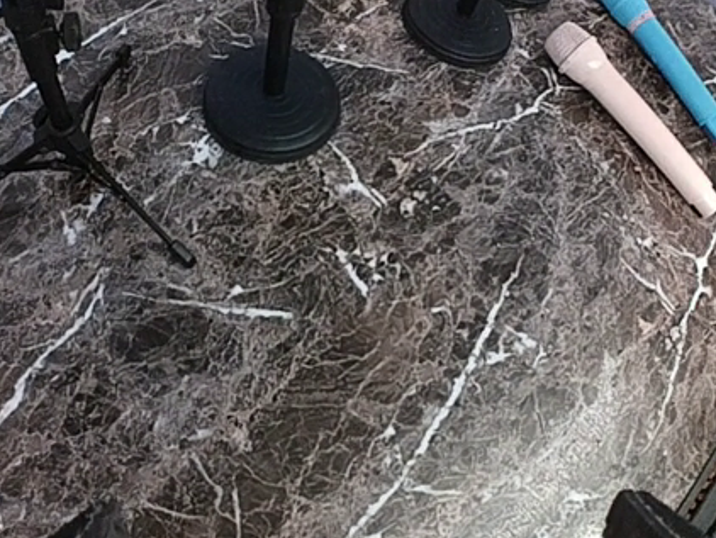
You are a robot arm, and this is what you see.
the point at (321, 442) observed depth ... 36.6 centimeters
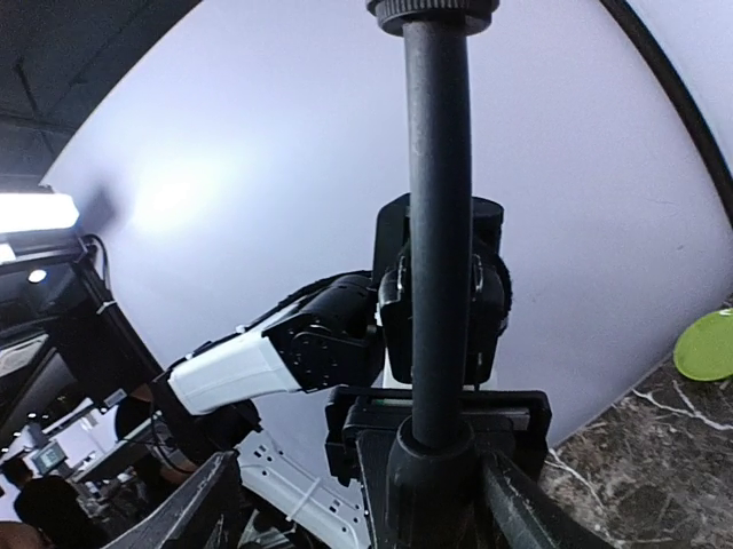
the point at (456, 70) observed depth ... 6.5 centimeters
